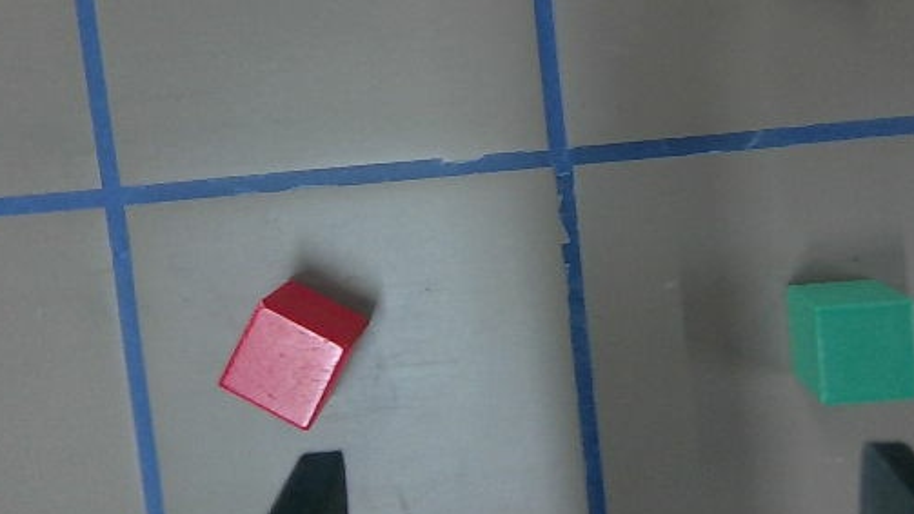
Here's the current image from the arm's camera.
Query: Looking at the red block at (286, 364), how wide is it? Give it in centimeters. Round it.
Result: 5
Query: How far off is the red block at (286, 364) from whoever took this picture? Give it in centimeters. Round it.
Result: 40
